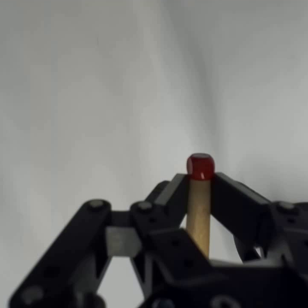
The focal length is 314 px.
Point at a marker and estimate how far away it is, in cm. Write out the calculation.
Location: (198, 209)
Edge pixels: (187, 205), (210, 205)
Apparent size = 210 - 187 = 23 px
Real size ≈ 1.2 cm
Distance from the camera = focal length · real size / apparent size = 314 · 1.2 / 23 = 16.4 cm
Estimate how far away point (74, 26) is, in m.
0.241
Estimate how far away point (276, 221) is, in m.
0.127
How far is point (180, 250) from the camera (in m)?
0.093
